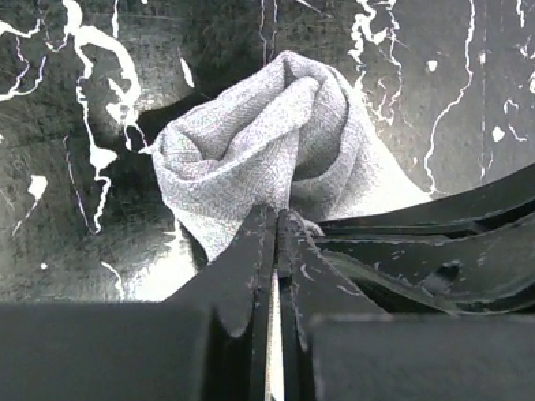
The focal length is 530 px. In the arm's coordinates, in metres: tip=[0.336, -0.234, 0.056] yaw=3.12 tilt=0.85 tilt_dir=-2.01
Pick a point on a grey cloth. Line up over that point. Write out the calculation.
Grey cloth: at (287, 138)
Where the gripper would land: (227, 194)
Gap right in the image ≈ 0.004 m
Gap up in the image ≈ 0.023 m
Image right, in the arm's axes = (cos(yaw), sin(yaw)) = (cos(3.12), sin(3.12)) = (-1.000, 0.022)
Image up, in the arm's axes = (-sin(yaw), cos(yaw)) = (-0.022, -1.000)
Move = gap right × image right + gap up × image up = 0.004 × (-1.000, 0.022) + 0.023 × (-0.022, -1.000) = (-0.005, -0.023) m
Target = tip + move = (0.336, -0.234) + (-0.005, -0.023) = (0.331, -0.257) m
Distance to move = √((-0.005)² + (-0.023)²) = 0.024 m
Lined up to begin with (within 0.02 m)? 0.024 ≥ 0.02, so no
